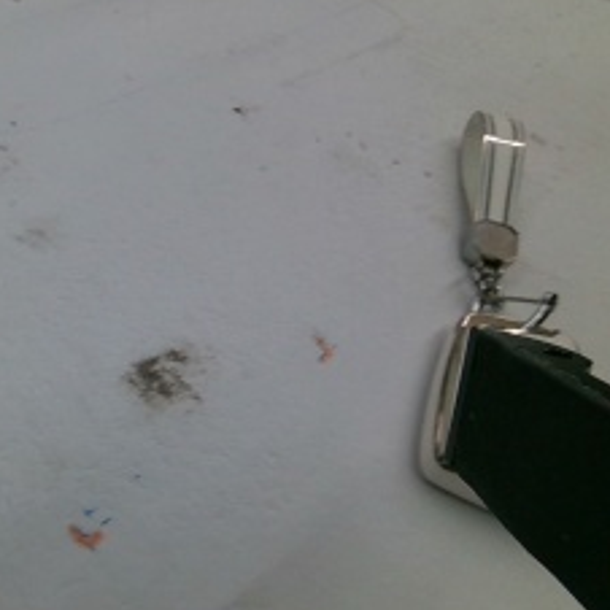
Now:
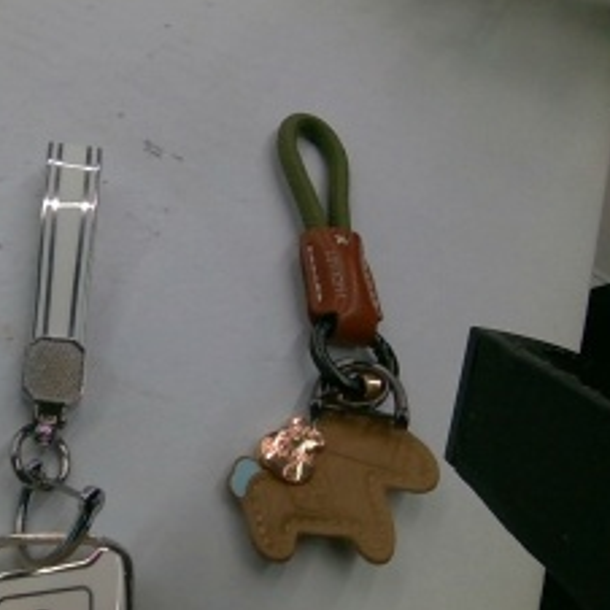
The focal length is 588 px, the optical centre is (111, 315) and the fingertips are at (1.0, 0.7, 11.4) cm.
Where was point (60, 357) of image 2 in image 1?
[499, 234]
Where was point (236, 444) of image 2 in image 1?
out of view
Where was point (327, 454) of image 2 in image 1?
out of view
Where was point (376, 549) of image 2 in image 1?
out of view
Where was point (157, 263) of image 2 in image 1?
[552, 206]
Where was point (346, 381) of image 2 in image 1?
out of view
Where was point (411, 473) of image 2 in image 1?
out of view
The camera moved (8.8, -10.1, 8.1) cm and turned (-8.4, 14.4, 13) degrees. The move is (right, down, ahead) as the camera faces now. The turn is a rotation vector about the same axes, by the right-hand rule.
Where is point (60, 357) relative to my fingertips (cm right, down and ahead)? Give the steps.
Same point in image 1: (499, 234)
Lens distortion: small
With the camera's turn undone = (499, 234) rotated by (8.4, -14.4, -13) degrees = (291, 95)
Disparity in y = 95 - 357 = -262 px
Pixels from centre = 95 - 315 = -220 px
Depth = (focal length * move down - pixels from centre * move ahead) / disparity = (588 * (-10.1) - (-220) * 8.1) / (-262) = (-5938.8 - (-1782)) / (-262) = -4156.8 / (-262) = 15.9 cm
Right of the camera = (x - centre x) * depth / focal length = (60 - 111) * 15.9 / 588 = -1.4 cm
Down from the camera = (y - centre y) * depth / focal length = (357 - 315) * 15.9 / 588 = 1.1 cm
From the fingertips = (right, down, depth) - fingertips = (-1.4, 1.1, 15.9) - (1.0, 0.7, 11.4) = (-2.4, 0.4, 4.5) cm
Between the fingers? no
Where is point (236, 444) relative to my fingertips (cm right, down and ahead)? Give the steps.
Same point in image 1: out of view, so can't triangulate
Depth ≈ 16.2 cm
Right of the camera = (x - centre x) * depth / focal length = (236 - 111) * 16.2 / 588 = 3.4 cm
Down from the camera = (y - centre y) * depth / focal length = (444 - 315) * 16.2 / 588 = 3.6 cm
From the fingertips = (right, down, depth) - fingertips = (3.4, 3.6, 16.2) - (1.0, 0.7, 11.4) = (2.4, 2.9, 4.8) cm
Between the fingers? no
